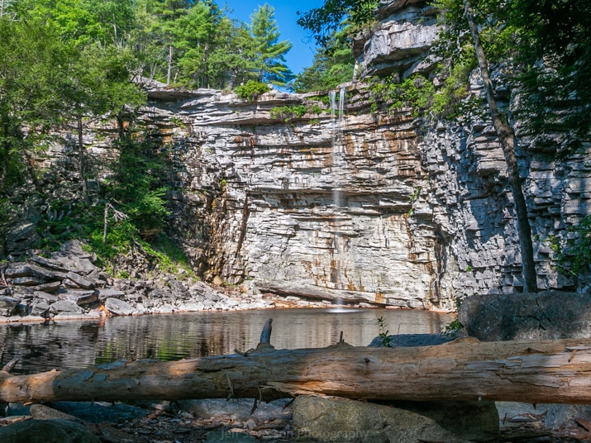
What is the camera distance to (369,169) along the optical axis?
26772 mm

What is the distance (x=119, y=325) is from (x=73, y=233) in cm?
943

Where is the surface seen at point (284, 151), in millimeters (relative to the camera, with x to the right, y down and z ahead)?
(-688, -4469, 28129)

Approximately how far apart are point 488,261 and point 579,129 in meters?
16.5

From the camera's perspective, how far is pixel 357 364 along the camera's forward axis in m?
3.72

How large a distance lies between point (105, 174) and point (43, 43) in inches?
335

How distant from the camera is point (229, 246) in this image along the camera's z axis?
100 feet

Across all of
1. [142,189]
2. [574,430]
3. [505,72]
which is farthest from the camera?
[142,189]

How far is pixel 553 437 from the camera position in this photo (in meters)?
4.00

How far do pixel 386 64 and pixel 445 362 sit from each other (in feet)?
78.3

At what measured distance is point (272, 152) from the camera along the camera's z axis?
92.7 ft

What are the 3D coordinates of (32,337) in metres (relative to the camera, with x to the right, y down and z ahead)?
(-7.20, 3.18, 12.08)

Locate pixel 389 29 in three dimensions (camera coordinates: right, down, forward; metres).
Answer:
(5.11, -10.43, 23.86)

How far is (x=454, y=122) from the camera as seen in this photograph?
22299 millimetres

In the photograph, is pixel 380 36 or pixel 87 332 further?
pixel 380 36

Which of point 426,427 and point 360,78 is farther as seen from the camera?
point 360,78

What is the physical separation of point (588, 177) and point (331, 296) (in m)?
17.1

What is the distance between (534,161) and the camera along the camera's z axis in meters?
17.8

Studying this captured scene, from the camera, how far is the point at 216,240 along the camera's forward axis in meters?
30.4

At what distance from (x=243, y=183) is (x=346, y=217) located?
7185 mm

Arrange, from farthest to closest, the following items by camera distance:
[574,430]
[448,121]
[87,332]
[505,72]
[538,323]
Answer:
[448,121] > [505,72] > [87,332] > [538,323] > [574,430]

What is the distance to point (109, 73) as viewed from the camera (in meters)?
25.0

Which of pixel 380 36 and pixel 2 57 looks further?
pixel 380 36
